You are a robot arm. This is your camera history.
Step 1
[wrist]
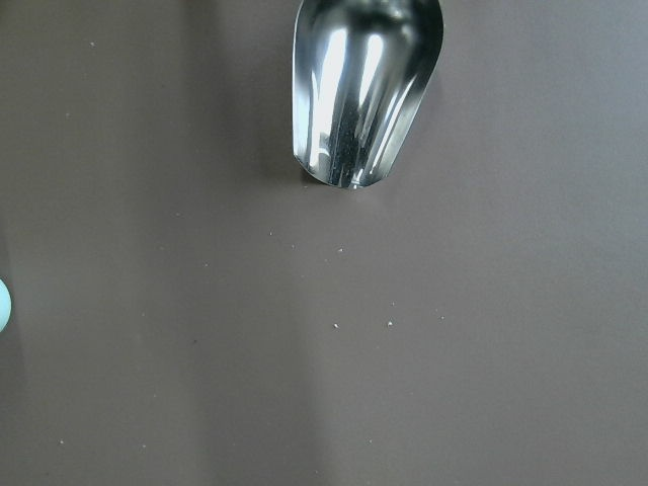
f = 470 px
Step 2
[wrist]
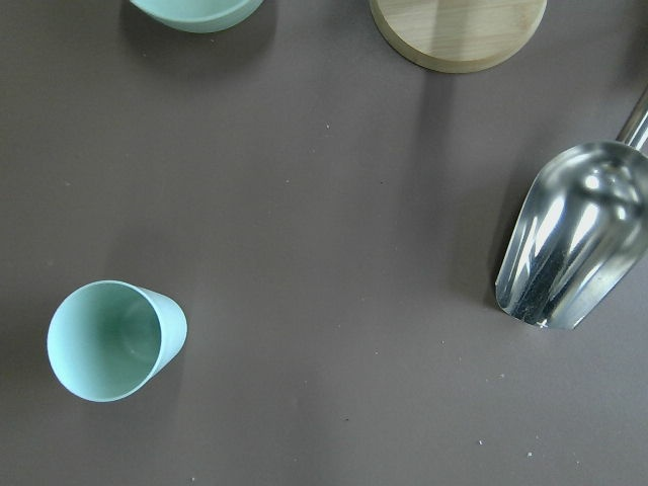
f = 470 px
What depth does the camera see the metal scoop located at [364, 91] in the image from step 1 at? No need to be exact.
32 cm
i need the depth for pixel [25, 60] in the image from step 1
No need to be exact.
36 cm
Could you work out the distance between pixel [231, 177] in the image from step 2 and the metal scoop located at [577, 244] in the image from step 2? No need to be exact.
27 cm
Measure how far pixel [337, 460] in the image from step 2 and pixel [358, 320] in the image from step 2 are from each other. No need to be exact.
11 cm
